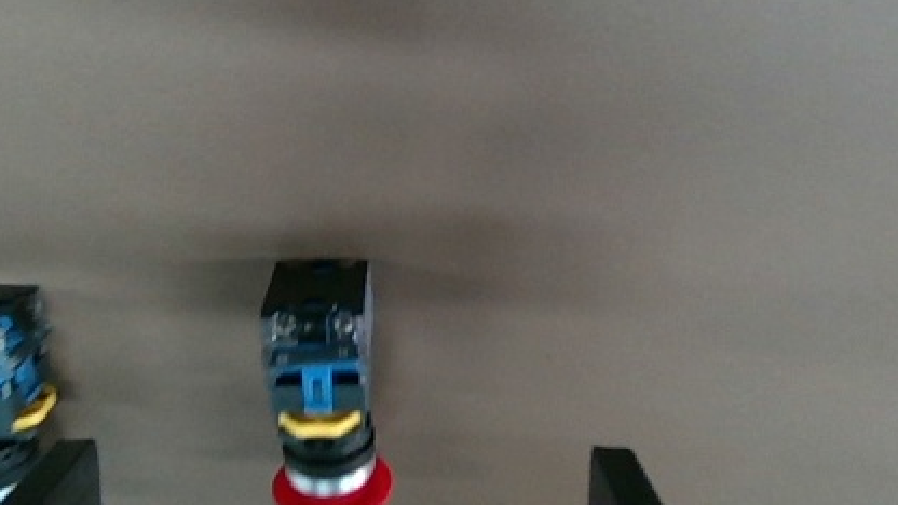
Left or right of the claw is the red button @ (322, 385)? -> left
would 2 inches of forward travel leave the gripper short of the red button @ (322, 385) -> Yep
